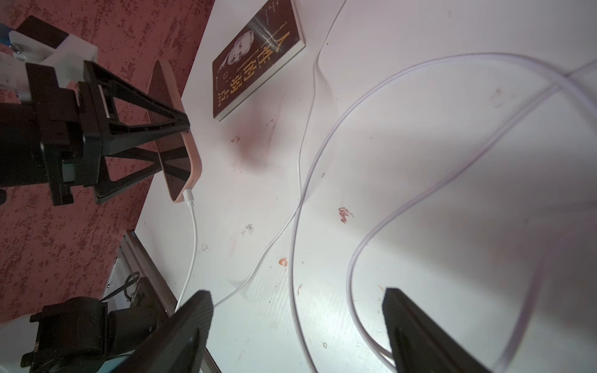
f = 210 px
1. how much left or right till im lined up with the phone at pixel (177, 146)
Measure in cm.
12.9 cm left.
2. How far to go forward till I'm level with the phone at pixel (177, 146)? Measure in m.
0.155 m.
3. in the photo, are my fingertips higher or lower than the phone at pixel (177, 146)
Lower.
